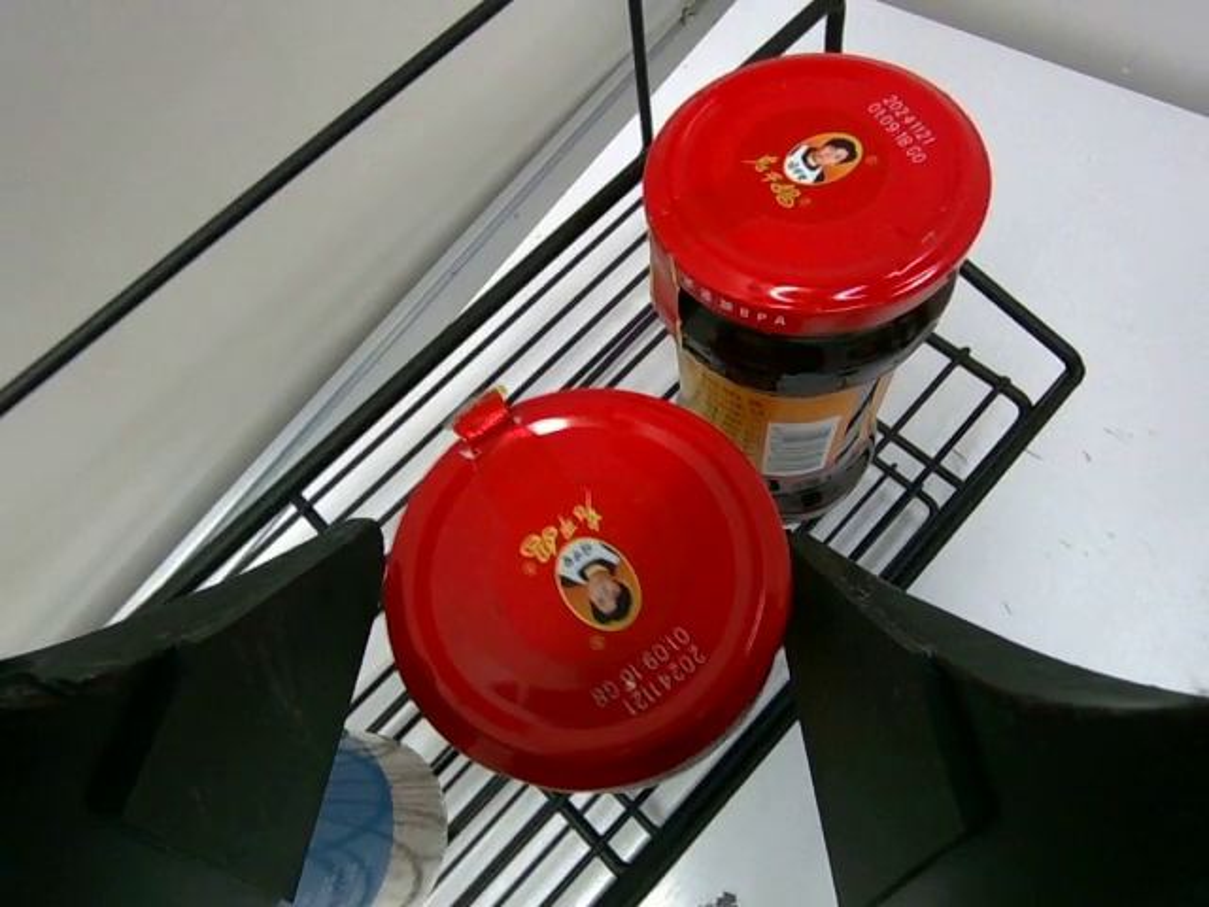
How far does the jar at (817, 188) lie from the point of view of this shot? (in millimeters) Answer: 141
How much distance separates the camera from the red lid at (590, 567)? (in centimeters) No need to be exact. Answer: 12
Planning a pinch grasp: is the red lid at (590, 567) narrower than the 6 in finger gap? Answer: yes
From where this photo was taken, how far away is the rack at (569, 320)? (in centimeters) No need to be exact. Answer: 46
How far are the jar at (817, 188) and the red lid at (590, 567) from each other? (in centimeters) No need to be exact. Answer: 8
